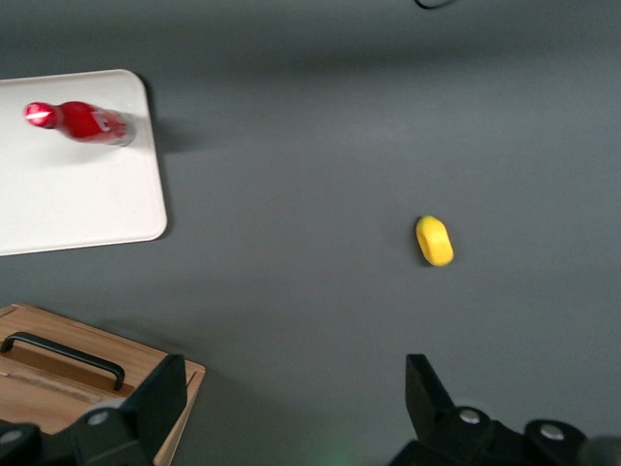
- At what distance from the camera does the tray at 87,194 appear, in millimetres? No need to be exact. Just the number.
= 601
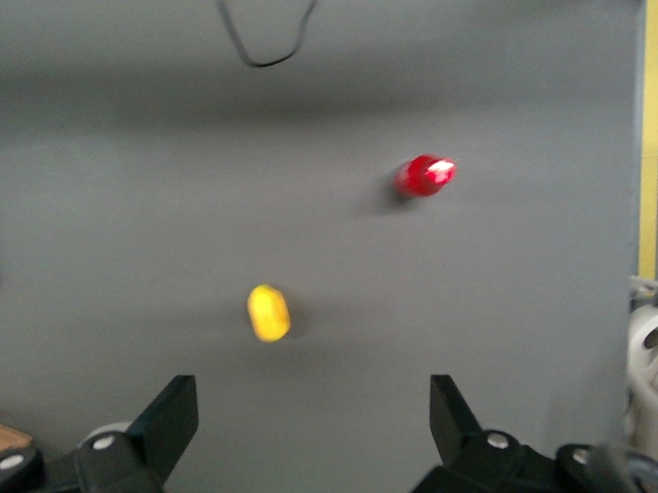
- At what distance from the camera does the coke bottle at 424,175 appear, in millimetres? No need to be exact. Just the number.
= 424
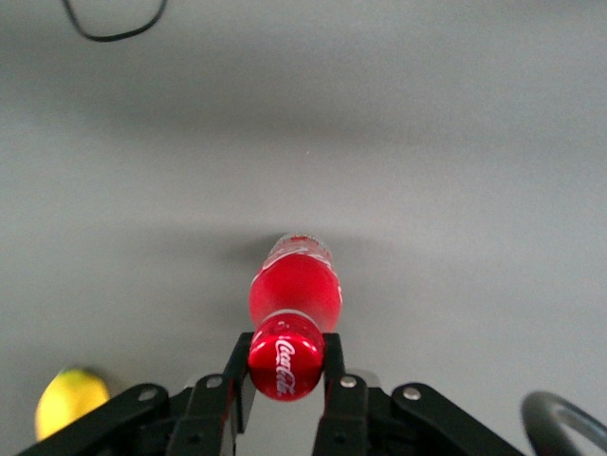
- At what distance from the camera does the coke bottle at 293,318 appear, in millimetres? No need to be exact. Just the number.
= 130
